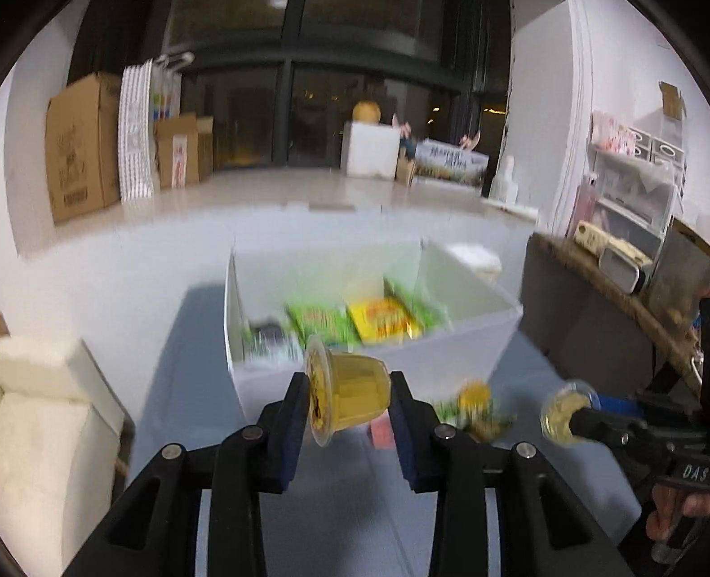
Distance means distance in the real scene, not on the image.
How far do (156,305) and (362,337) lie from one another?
443 millimetres

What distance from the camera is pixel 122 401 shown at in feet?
1.846

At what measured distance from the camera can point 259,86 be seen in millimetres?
735

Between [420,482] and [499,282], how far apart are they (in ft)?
2.516

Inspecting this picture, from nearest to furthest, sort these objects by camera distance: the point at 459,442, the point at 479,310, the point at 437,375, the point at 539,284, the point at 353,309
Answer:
the point at 459,442
the point at 437,375
the point at 479,310
the point at 353,309
the point at 539,284

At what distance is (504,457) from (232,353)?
0.180m

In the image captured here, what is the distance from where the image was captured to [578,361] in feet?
3.253

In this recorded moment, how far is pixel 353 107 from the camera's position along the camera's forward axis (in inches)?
34.14

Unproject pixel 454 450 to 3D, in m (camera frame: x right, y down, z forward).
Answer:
(0.030, 0.047, 0.068)

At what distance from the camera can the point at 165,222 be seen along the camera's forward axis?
402mm

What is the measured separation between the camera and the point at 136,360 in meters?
0.514

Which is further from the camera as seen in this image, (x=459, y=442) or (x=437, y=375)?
(x=437, y=375)

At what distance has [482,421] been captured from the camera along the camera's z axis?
23.5 centimetres

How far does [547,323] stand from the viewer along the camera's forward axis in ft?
3.073

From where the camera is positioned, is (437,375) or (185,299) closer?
(437,375)

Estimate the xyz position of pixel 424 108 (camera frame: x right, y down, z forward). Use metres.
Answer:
(0.284, -0.733, 0.925)

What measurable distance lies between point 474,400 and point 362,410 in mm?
226

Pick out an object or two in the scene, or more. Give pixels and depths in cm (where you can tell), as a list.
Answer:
- white foam block [39,423]
- white box [443,356]: 22.9 cm
- yellow jelly cup [349,392]: 9.9 cm
